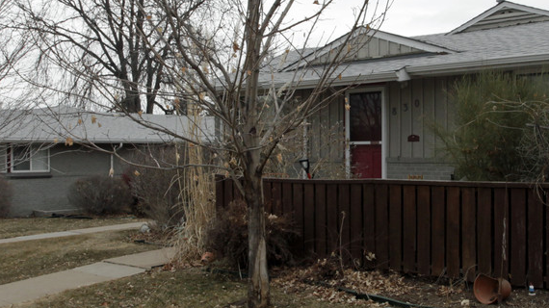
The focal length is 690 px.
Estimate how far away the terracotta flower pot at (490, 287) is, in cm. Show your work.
Opposite edges: (472, 289), (511, 290)
Physical span: about 36.2 cm
Apparent span = sqrt((511 - 472)^2 + (290 - 289)^2) = 39 px
Distance from the camera = focal length * physical span / apparent span = 690 * 36.2 / 39 = 640.5 cm
